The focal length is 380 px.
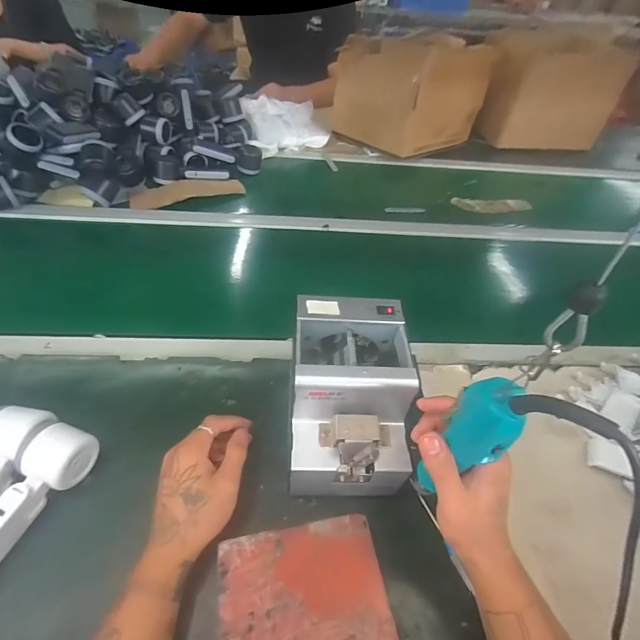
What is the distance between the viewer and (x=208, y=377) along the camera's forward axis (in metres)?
0.52

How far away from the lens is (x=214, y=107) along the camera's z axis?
3.285ft

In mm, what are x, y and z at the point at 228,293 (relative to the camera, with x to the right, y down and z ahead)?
(-278, -80, 1153)

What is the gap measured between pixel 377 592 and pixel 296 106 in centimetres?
116.4

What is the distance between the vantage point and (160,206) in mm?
823

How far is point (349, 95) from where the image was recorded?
1074 millimetres

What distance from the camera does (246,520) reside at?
40.1cm

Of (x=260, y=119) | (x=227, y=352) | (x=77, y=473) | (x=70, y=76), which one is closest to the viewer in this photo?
(x=77, y=473)

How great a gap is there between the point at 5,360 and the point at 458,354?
0.63 meters

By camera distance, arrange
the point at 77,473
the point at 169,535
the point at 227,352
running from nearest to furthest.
the point at 169,535 → the point at 77,473 → the point at 227,352

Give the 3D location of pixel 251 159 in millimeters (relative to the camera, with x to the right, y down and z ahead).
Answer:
(-169, -398, 934)

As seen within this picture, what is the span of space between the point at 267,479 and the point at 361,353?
185 mm

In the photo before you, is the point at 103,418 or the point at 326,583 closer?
the point at 326,583

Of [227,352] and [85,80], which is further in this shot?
[85,80]

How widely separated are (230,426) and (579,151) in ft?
4.87

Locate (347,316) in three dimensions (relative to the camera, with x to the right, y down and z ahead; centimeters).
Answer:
(3.1, -0.4, 42.1)

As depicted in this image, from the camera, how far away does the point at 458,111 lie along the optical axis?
3.572 feet

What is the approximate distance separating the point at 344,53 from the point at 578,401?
1.01 metres

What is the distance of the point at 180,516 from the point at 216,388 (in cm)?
18.6

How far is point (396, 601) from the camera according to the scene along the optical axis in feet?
1.21

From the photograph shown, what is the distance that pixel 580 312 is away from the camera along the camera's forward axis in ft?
0.61

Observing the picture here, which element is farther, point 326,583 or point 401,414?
point 401,414

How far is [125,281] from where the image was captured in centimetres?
95.5
